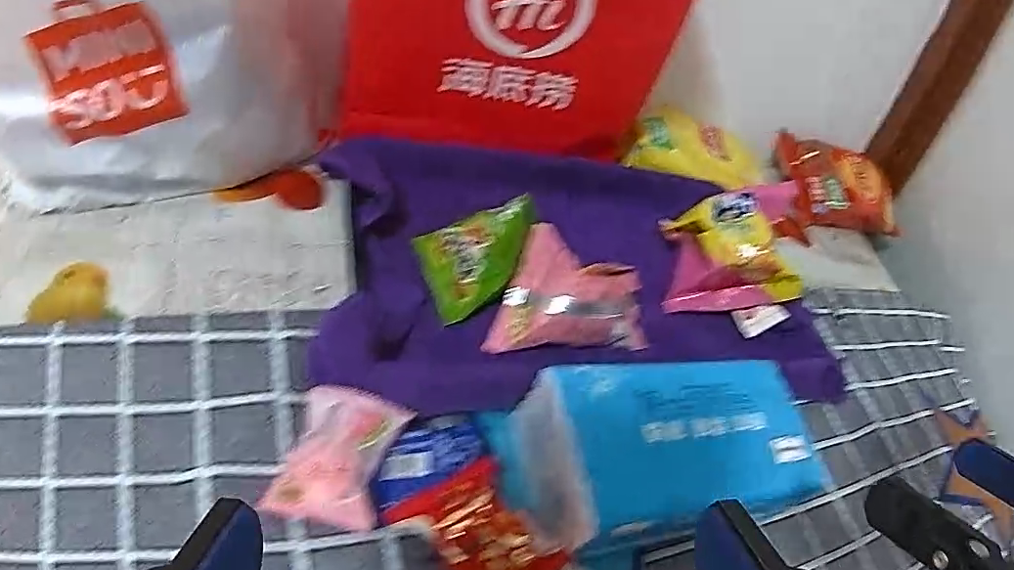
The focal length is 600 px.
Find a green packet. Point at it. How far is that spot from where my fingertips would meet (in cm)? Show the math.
Where the fingertips would meet: pixel (478, 500), depth ≈ 13.1 cm
Green packet: pixel (466, 255), depth ≈ 35.2 cm
Ahead = object depth - fingertip depth = 35.2 - 13.1 = 22.1 cm
Right of the fingertips ≈ -0.7 cm
Down from the fingertips ≈ -8.6 cm
Distance = √(ahead² + right² + down²) = √(22.1² + (-0.7)² + (-8.6)²) = 23.7 cm
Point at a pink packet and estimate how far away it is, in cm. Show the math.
Position in the image: (559, 308)
Opposite edges: (561, 237), (564, 345)
Apparent size = √((564 - 561)² + (345 - 237)²) = 108 px
True size ≈ 6.2 cm
Distance = focal length × true size / apparent size = 600 × 6.2 / 108 = 34.4 cm
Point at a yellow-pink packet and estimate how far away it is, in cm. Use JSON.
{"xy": [736, 249], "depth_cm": 37.4}
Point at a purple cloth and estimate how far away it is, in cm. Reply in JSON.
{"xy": [589, 192], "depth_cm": 46.4}
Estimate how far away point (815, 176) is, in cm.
57.2
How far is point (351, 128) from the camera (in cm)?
40.3
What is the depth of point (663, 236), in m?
0.465
